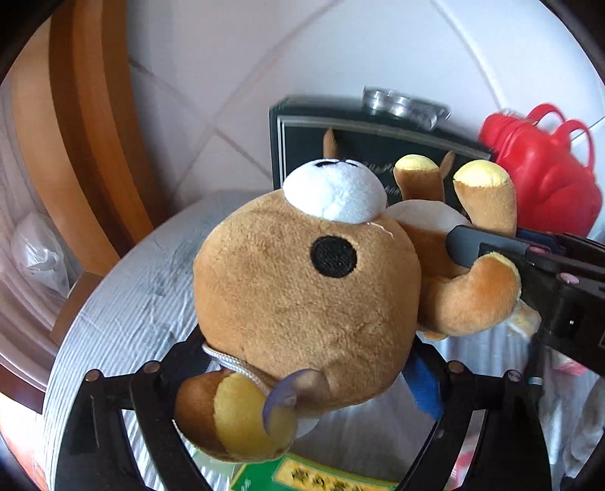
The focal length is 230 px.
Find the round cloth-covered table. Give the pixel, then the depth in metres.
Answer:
(125,310), 0.246 metres

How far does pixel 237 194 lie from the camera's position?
16.50 inches

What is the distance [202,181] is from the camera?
420 mm

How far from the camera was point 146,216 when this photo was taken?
1.189 feet

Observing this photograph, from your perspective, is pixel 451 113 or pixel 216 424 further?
pixel 451 113

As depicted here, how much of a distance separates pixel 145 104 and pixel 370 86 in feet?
1.306

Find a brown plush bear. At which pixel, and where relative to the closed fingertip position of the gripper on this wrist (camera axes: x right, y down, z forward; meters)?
[303,287], offset (0.001, -0.026, -0.066)

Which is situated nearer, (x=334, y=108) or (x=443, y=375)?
(x=443, y=375)

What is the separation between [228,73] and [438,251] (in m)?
0.371

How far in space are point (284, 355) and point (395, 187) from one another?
0.819 ft

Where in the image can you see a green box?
[321,476]

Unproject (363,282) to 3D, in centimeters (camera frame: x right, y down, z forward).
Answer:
(1.8, 0.8, 6.5)

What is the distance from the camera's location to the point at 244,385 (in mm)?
62

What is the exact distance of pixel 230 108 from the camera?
0.310 meters

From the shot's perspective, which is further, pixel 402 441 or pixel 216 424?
pixel 402 441

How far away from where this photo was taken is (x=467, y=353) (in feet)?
0.685

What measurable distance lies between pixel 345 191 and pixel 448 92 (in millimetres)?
346

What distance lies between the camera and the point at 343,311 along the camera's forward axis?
0.205ft

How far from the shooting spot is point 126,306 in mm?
250

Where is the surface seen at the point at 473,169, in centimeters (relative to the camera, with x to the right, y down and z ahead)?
(7.0, -3.5, 7.1)
